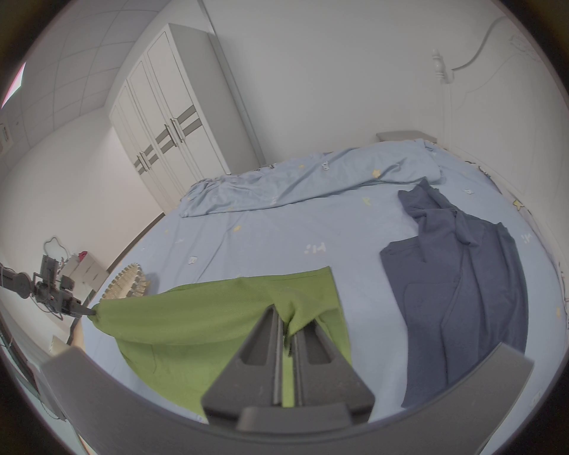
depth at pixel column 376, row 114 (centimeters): 98.6
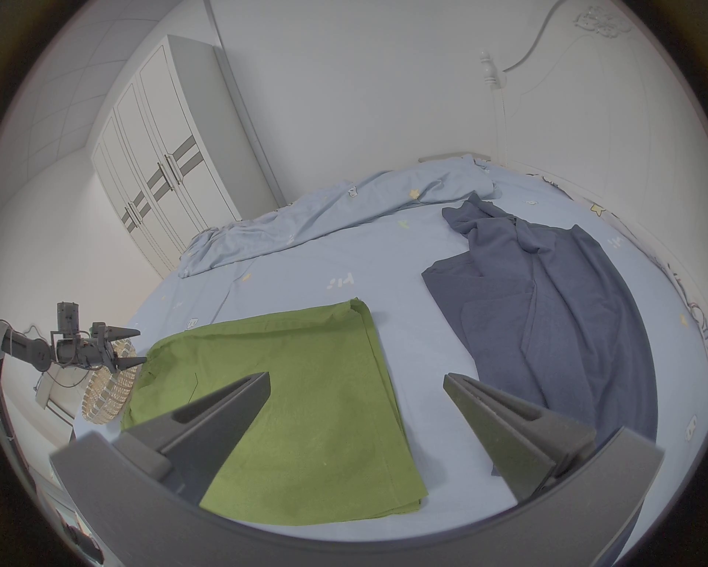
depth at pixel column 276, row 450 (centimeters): 14.4
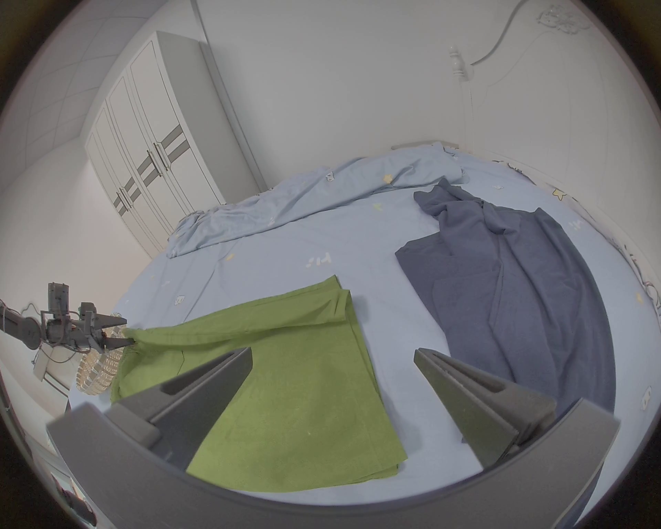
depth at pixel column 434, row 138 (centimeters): 110.4
